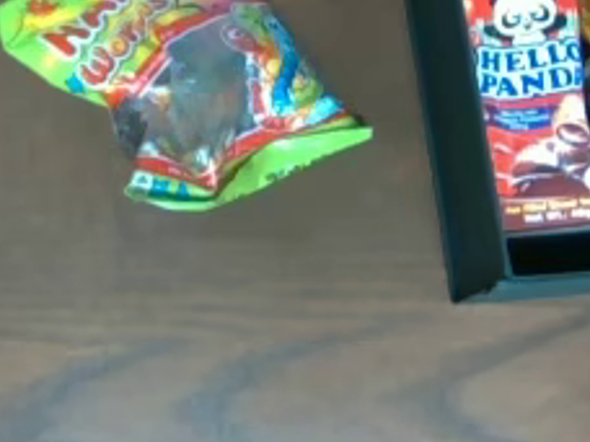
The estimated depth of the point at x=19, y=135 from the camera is 44 cm.
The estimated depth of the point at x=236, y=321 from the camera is 43 cm.
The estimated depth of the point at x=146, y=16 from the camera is 41 cm.
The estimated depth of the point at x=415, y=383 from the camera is 43 cm.
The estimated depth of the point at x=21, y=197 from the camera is 43 cm.
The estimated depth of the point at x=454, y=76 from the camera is 41 cm.
